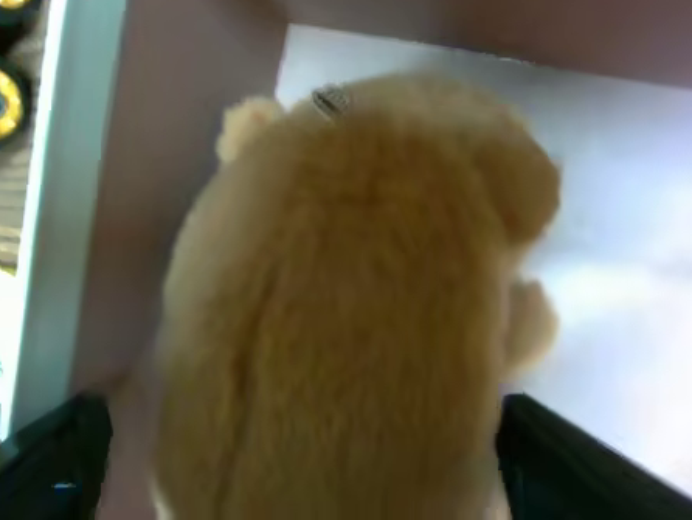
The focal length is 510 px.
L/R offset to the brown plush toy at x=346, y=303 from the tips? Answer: 0.8 centimetres right
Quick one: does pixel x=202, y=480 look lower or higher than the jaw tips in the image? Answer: Lower
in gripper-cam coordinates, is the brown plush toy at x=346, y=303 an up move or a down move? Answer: Up
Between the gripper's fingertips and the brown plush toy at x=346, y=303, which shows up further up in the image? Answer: The brown plush toy at x=346, y=303
